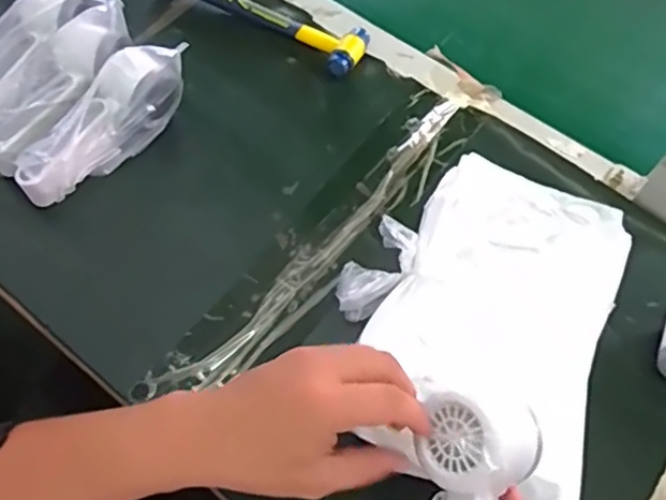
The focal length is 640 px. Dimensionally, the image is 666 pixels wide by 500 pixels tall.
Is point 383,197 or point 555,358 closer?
point 555,358

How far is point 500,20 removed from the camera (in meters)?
0.696

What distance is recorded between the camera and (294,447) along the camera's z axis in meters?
0.331

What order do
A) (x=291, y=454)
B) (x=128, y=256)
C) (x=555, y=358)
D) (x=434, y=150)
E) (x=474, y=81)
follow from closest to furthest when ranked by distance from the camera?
(x=291, y=454) < (x=555, y=358) < (x=128, y=256) < (x=434, y=150) < (x=474, y=81)

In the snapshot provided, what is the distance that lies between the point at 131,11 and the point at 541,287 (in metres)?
0.502

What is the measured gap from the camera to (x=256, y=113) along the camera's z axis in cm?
62.0

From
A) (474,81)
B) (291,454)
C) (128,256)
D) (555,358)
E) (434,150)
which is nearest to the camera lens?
(291,454)

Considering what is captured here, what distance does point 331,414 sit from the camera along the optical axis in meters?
0.333

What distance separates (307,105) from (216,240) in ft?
0.556

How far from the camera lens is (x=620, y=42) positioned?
70.0cm

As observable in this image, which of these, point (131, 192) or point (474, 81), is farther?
point (474, 81)

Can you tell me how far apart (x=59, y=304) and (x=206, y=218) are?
0.140 m

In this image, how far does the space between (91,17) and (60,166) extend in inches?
5.97

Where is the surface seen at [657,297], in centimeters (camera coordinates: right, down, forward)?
(26.6, 3.9, 53.8)

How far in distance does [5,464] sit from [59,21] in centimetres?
40.9

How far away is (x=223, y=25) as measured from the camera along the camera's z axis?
0.660m

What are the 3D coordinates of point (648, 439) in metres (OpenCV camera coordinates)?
(0.236, 0.142, 0.495)

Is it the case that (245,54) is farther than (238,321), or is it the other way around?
(245,54)

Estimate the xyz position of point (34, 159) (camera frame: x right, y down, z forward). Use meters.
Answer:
(-0.244, -0.074, 0.514)

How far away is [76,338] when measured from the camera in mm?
498

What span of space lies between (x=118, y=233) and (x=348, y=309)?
21.3 centimetres

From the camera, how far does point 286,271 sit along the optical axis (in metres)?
0.541

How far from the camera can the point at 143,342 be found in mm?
499
